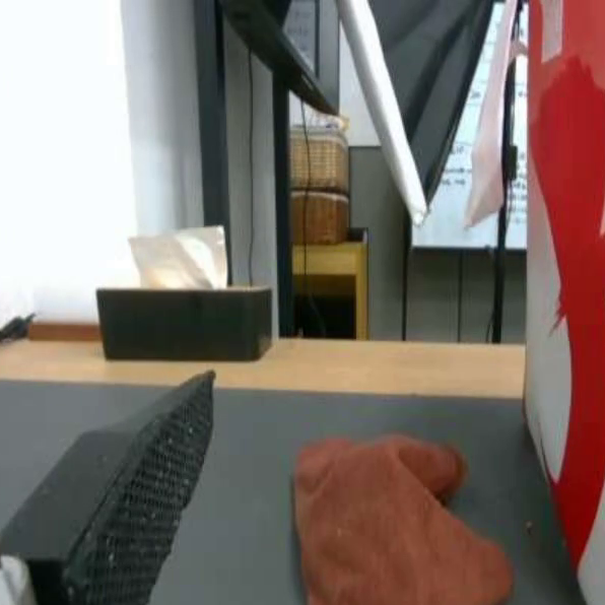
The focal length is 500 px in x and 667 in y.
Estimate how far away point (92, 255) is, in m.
0.855
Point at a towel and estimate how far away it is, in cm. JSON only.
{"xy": [393, 566], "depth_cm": 23.2}
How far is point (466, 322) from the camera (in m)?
2.651
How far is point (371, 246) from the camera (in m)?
2.616
